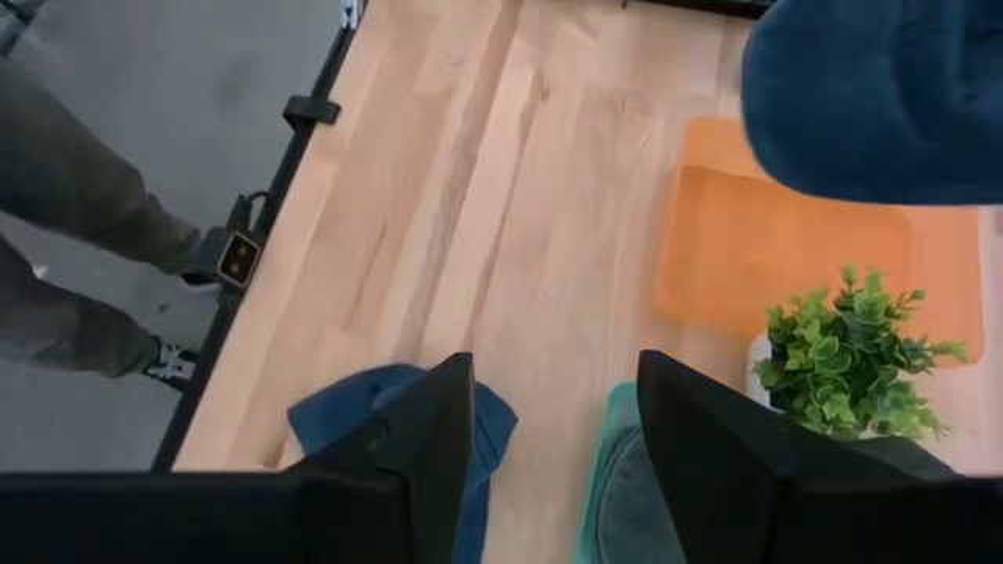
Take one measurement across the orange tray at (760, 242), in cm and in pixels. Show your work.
Physical size ~ 28.5 cm
Edges: (666, 218), (978, 262)
Size in pixels = sqrt((978 - 666)**2 + (262 - 218)**2) = 315 px
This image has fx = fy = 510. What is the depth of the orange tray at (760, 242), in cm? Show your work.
Distance from the camera = focal length * physical size / size in pixels = 510 * 28.5 / 315 = 46.1 cm
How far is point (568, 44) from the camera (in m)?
0.585
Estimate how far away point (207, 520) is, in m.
0.036
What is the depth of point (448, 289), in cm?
49.3
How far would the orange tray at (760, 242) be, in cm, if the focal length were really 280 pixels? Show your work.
Distance from the camera = focal length * physical size / size in pixels = 280 * 28.5 / 315 = 25.3 cm
